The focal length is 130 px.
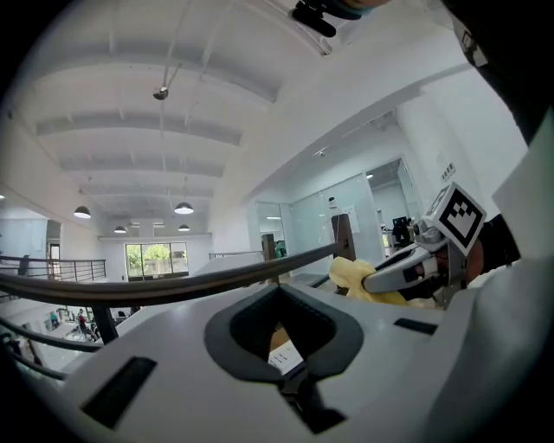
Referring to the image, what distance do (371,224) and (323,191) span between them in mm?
1519

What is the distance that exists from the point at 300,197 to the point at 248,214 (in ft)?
5.465

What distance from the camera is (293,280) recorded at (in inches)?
136.24

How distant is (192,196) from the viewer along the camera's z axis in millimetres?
4387

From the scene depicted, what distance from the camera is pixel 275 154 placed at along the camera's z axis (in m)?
1.924

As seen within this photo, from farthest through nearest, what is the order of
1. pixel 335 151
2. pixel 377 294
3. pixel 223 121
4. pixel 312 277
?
pixel 312 277 > pixel 335 151 > pixel 223 121 > pixel 377 294

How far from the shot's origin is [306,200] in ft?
12.717

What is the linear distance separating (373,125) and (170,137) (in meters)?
4.750

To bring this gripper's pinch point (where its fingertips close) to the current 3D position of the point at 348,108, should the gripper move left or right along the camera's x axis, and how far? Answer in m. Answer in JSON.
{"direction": "right", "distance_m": 0.706}

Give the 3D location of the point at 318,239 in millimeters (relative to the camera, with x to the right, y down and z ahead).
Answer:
(1148, 506, 3600)

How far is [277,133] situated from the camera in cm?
188.5

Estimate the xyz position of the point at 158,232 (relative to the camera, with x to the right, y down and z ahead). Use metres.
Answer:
(-5.126, 0.468, 4.465)

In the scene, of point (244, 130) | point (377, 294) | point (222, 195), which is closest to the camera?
point (377, 294)

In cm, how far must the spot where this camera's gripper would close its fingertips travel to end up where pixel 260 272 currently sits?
47.9

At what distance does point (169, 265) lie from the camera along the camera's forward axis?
4905mm

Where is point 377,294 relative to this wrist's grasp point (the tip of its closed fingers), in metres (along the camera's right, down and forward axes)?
(0.138, 0.054, 0.040)

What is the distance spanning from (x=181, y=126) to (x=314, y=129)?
2.794m

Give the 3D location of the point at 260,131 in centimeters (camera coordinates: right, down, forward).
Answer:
(-34.0, -175.1, 225.6)

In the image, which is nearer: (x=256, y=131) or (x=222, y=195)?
(x=256, y=131)

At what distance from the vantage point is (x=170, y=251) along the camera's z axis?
16.339ft

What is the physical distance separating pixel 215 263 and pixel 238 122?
290.8 centimetres

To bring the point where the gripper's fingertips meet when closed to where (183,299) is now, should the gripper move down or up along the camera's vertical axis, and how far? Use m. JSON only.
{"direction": "down", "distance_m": 0.211}

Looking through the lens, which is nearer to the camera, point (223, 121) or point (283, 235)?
point (223, 121)

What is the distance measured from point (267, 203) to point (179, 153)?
113.12 inches

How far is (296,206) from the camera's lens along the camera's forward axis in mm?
4197

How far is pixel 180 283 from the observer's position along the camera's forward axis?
0.351m
